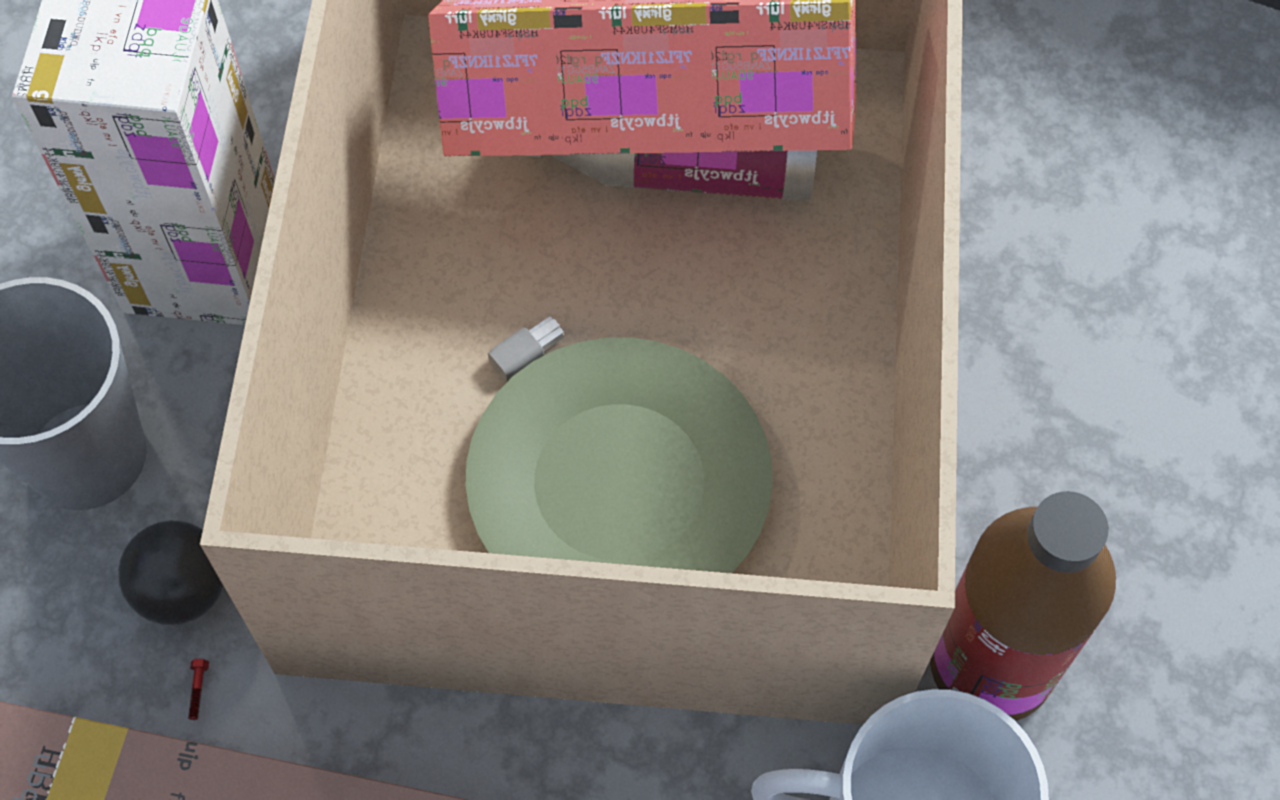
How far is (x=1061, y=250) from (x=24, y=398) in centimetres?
54.5

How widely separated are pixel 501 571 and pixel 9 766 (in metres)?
0.26

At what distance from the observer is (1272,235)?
0.99 m

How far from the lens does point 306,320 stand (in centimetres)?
86.2

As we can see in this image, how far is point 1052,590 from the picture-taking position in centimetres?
74.8

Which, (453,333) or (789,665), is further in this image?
(453,333)

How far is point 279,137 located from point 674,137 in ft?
0.83

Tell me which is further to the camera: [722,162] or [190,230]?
[722,162]

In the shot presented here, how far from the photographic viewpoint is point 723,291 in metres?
0.97

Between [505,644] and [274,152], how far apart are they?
0.35m

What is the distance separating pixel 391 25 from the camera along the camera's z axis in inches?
40.04

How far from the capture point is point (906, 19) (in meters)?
1.02

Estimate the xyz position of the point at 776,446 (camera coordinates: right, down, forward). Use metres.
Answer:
(0.070, 0.024, 0.935)

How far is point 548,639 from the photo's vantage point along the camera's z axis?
0.80 m

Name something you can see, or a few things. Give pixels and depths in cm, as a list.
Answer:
- plate (620, 460): 92.7 cm
- ball (168, 574): 85.5 cm

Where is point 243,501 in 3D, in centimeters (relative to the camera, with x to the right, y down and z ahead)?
(-16.6, 4.3, 76.9)

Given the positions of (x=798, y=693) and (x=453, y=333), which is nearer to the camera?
(x=798, y=693)

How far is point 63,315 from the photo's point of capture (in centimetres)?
87.6
